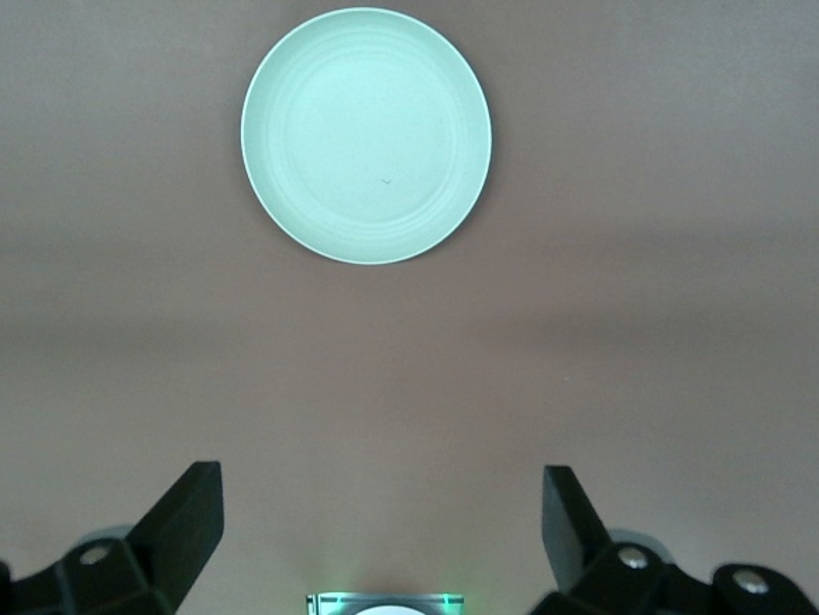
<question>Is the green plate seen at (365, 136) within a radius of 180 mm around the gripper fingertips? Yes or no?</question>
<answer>No.</answer>
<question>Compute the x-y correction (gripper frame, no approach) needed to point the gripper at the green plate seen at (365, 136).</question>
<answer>Left 40 mm, up 151 mm.</answer>
